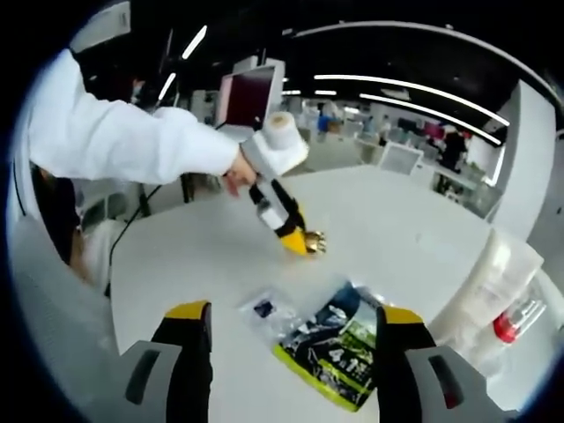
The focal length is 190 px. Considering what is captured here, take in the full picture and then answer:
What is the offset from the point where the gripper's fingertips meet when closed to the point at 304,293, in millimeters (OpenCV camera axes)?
(3, 44, 112)

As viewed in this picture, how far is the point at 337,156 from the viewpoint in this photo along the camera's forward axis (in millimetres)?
2510

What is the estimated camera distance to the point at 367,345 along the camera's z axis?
0.556 ft

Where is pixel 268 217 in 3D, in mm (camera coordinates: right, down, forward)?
(-33, -4, 239)

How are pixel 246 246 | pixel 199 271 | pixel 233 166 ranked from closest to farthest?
pixel 233 166 → pixel 199 271 → pixel 246 246

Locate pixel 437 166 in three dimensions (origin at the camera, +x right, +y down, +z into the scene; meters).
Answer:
(2.023, -0.765, 1.981)

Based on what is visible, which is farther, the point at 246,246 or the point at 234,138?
the point at 234,138

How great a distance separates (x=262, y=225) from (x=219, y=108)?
0.603 metres

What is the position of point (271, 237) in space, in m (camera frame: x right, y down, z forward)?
(-0.040, 0.031, 0.340)

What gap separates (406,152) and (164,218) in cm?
180.5

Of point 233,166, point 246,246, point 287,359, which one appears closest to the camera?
point 287,359

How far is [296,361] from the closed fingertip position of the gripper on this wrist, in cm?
9.7

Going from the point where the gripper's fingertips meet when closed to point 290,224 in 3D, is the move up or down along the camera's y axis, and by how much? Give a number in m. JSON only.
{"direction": "up", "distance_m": 0.050}

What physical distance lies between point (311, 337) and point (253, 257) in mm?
155

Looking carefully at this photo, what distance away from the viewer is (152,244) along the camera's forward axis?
0.908 ft

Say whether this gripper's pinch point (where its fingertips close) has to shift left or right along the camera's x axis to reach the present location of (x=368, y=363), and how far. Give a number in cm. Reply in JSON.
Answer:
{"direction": "right", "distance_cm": 7.2}

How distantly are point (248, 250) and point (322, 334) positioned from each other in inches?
7.03

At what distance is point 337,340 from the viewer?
0.178 meters

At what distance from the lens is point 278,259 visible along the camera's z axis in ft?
0.957

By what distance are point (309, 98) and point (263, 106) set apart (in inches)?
165.92

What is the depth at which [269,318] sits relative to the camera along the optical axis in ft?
0.660

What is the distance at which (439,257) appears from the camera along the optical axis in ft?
1.051

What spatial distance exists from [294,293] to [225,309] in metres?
0.094

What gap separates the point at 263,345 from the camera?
0.170 m

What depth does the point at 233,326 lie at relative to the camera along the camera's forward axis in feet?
0.608

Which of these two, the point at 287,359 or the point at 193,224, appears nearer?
the point at 287,359

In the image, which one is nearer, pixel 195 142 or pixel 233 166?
pixel 195 142
